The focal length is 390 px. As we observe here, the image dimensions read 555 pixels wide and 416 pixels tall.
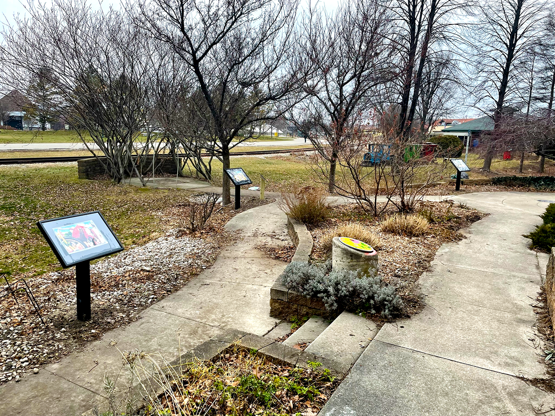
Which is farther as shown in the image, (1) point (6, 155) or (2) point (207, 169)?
(1) point (6, 155)

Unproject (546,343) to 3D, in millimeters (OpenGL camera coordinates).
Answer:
(2556, -1287, -3723)

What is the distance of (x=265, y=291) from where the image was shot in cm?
571

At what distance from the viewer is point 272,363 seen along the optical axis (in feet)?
11.0

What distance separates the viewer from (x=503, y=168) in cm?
2464

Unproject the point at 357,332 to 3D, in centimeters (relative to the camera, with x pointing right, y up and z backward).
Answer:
(81, -126, -397)

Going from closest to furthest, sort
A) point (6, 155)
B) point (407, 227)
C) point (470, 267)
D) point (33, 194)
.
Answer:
point (470, 267) < point (407, 227) < point (33, 194) < point (6, 155)

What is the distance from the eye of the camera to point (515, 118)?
1568 cm

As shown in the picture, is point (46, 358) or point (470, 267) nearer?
point (46, 358)

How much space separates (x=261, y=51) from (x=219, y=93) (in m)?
1.93

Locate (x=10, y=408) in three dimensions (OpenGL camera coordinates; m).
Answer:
(-2.16, -1.63, -3.17)

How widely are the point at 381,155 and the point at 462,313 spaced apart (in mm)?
4700

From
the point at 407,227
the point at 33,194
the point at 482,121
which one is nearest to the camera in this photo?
the point at 407,227

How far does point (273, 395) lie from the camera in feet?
9.54

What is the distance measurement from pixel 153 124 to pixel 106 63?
2672mm

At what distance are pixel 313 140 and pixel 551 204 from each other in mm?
6316

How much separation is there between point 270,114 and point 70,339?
12842 mm

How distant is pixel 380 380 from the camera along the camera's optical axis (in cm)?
311

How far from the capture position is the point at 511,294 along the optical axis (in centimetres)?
492

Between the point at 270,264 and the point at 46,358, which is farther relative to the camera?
the point at 270,264

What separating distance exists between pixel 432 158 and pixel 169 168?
14.0 metres

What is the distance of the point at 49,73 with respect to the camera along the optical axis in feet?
43.0

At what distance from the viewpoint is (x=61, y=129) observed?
46.0 meters
